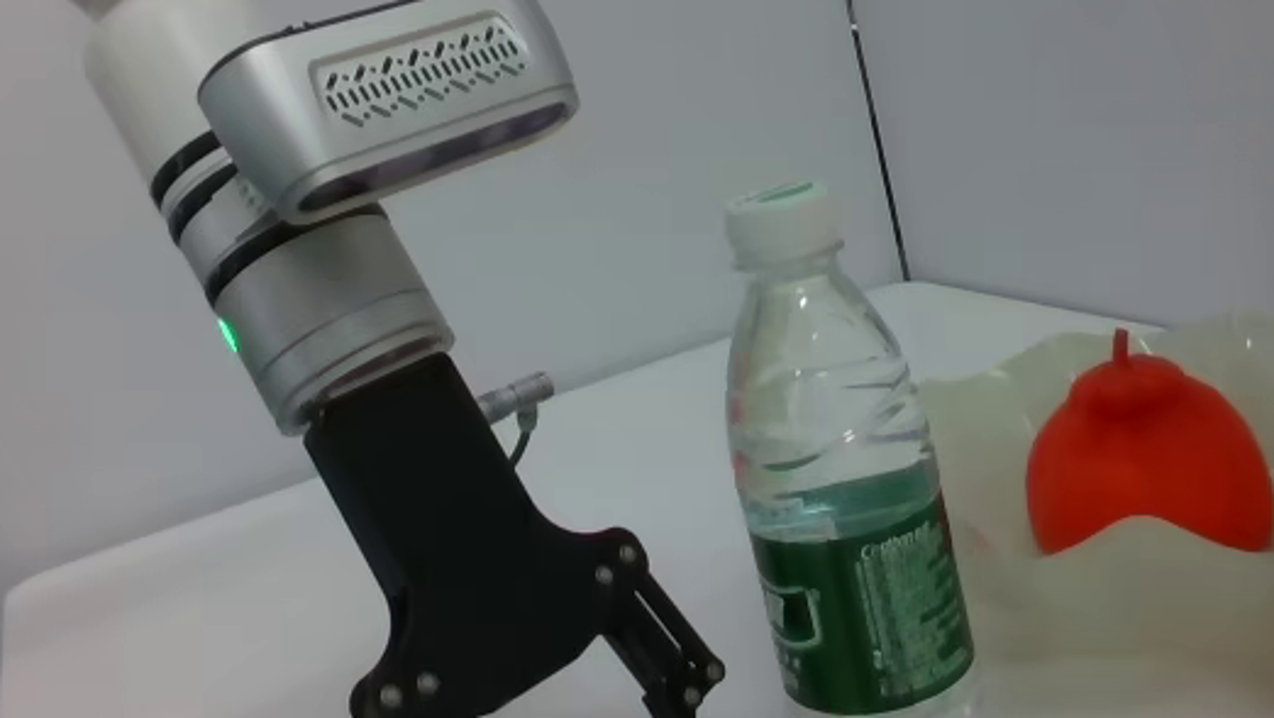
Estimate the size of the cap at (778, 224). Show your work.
Real size ≈ 3.1 cm
Edge pixels: (728, 236), (832, 212)
Size in pixels = √((832 - 728)² + (236 - 212)²) = 107 px
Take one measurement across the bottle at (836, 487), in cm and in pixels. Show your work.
Real size ≈ 5.6 cm
Edge pixels: (743, 506), (935, 468)
Size in pixels = √((935 - 743)² + (506 - 468)²) = 196 px
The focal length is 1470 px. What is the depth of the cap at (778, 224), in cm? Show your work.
Distance from the camera = focal length × real size / size in pixels = 1470 × 3.1 / 107 = 42.6 cm
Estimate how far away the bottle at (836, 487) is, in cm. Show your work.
Distance from the camera = focal length × real size / size in pixels = 1470 × 5.6 / 196 = 42.0 cm
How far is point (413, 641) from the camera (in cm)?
36.6
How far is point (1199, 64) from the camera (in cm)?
73.7
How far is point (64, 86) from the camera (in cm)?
83.3
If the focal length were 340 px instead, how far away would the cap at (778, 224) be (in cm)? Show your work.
Distance from the camera = focal length × real size / size in pixels = 340 × 3.1 / 107 = 9.9 cm
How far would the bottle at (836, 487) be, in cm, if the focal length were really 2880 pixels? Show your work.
Distance from the camera = focal length × real size / size in pixels = 2880 × 5.6 / 196 = 82.3 cm
